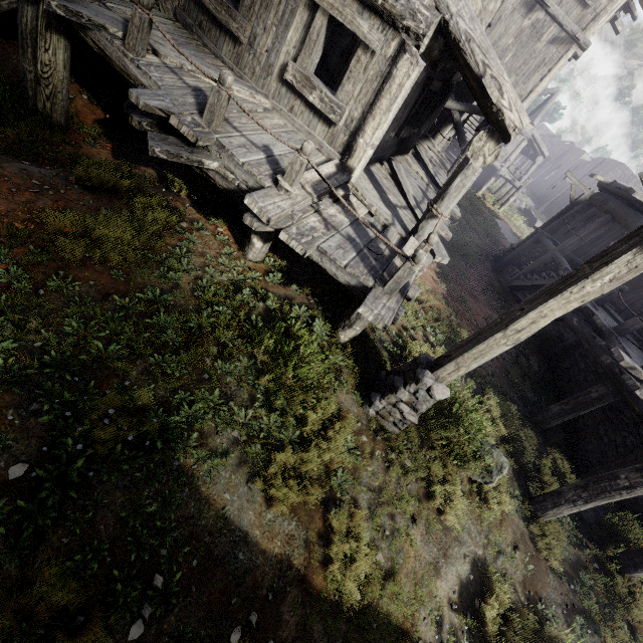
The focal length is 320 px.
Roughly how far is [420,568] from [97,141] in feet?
32.0

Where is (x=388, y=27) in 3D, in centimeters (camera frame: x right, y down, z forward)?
(110, -482, 527)

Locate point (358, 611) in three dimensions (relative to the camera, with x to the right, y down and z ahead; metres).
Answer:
(0.44, 3.44, 3.81)

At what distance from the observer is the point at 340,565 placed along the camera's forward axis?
12.2 feet

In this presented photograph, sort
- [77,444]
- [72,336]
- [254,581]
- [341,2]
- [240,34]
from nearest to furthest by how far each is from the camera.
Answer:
[77,444] → [254,581] → [72,336] → [341,2] → [240,34]

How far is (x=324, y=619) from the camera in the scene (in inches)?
139

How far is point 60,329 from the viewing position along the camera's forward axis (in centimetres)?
340

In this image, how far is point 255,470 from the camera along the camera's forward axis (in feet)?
12.3

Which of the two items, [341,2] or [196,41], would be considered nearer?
[341,2]

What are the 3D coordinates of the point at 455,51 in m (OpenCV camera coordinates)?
(2.15, -4.32, 5.15)

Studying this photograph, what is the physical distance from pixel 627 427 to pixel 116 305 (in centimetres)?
1191

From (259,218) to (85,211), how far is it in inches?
99.2

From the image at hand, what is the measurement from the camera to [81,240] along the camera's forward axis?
3.94 m

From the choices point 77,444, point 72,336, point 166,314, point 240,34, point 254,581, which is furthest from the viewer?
point 240,34

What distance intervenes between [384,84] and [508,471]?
799cm

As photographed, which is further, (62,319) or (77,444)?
(62,319)

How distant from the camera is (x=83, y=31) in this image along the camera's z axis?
15.8ft

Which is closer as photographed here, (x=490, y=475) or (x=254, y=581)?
(x=254, y=581)

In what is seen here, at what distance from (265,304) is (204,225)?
1.97 metres

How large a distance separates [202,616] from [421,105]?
11074 mm

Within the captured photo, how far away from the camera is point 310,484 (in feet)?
13.2

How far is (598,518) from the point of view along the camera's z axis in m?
7.48

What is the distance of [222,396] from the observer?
3957 mm
